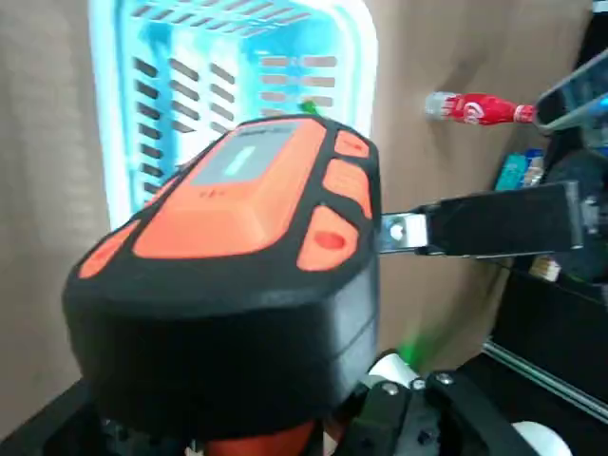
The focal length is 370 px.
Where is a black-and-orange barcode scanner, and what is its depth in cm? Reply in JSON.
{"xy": [220, 313], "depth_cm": 5.5}
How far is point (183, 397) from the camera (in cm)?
6.0
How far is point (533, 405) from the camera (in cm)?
122.2
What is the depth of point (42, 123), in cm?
35.1
